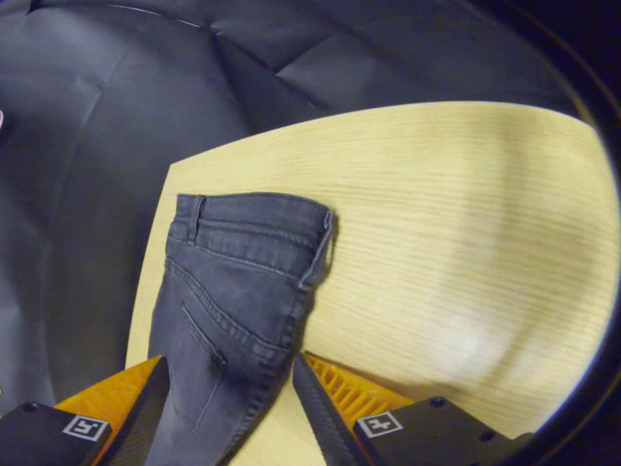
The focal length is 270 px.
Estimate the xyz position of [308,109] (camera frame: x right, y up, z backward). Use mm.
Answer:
(23, 423, -722)

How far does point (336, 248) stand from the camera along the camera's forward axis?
145mm

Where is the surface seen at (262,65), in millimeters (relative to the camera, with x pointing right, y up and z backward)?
(-83, 524, -576)

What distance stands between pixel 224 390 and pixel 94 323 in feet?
1.46

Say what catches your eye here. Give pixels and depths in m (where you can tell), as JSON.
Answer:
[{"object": "black cloth wall", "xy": [98, 157], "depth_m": 0.361}, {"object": "pale wooden counter", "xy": [465, 223]}, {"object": "jeans", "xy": [229, 312]}, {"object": "waist", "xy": [249, 214]}]

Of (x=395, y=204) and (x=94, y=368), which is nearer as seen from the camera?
(x=395, y=204)

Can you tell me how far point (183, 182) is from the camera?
366 millimetres

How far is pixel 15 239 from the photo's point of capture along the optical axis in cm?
23.5

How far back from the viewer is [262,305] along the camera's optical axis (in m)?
0.15

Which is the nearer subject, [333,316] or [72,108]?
[333,316]

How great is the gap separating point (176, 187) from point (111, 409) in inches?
15.88

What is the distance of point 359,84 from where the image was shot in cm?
62.0

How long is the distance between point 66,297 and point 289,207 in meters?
0.50

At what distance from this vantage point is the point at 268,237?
164 mm

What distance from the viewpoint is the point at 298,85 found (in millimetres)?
646

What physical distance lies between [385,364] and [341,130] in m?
0.15

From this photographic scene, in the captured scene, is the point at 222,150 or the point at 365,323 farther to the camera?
the point at 222,150

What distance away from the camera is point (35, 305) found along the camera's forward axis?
26.2cm
